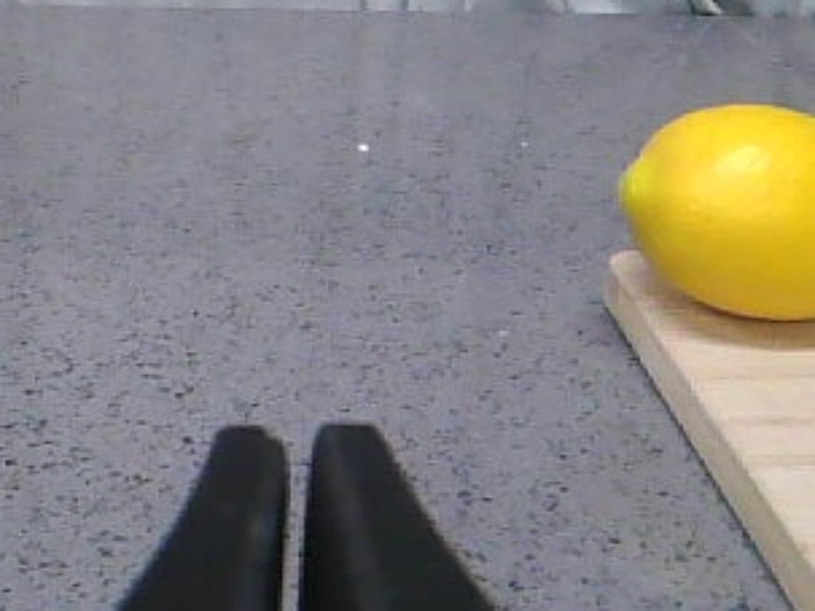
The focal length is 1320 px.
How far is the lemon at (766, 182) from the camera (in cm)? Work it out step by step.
Actual size ≈ 6.3 cm
Edges: (766, 106), (766, 318)
Size in pixels = 318 - 106 = 212 px
Depth = focal length * actual size / size in pixels = 1320 * 6.3 / 212 = 39.2 cm
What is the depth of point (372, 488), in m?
0.099
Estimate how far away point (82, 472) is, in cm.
36.2
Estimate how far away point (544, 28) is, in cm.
74.3
